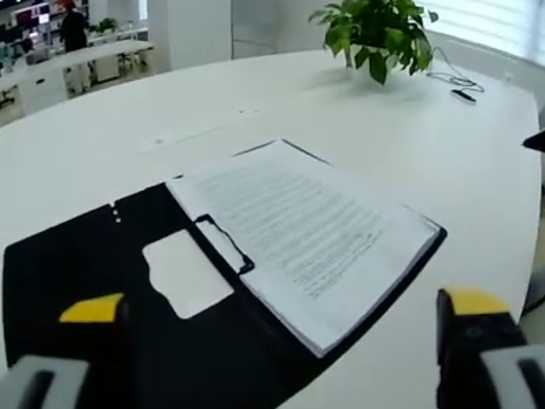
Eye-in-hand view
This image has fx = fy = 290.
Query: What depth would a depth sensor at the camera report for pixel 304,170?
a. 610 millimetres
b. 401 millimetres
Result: b. 401 millimetres
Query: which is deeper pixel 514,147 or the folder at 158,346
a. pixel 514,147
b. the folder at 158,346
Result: a. pixel 514,147
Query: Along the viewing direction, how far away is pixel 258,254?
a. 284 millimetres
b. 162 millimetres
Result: a. 284 millimetres
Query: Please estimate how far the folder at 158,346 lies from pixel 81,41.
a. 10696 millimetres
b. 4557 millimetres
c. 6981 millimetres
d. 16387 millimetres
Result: b. 4557 millimetres
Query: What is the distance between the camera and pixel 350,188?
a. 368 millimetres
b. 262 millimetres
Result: a. 368 millimetres
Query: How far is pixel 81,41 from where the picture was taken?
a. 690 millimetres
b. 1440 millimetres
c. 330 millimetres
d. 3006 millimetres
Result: d. 3006 millimetres
